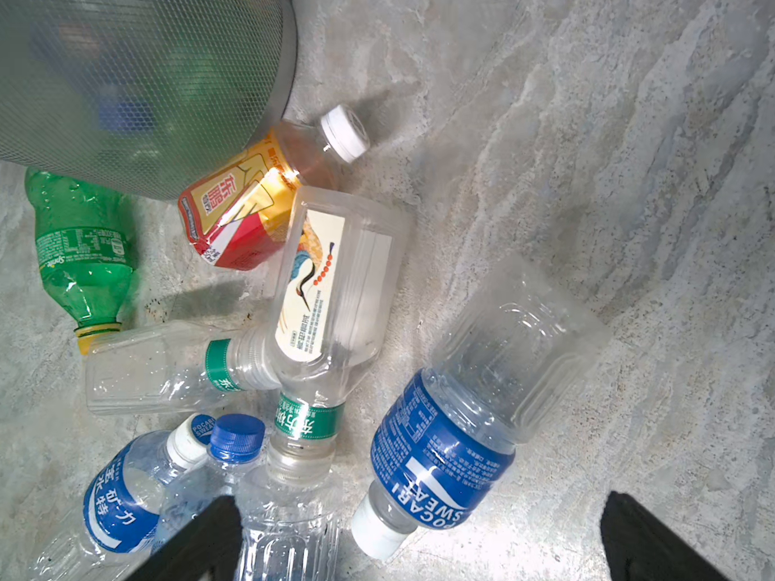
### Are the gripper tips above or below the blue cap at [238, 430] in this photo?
Below.

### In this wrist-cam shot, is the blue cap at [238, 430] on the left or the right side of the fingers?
Left.

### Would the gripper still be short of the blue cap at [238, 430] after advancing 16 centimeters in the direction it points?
Nope.

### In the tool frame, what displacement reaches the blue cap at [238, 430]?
11.6 centimeters to the left; 9.5 centimeters down; 12.4 centimeters forward.

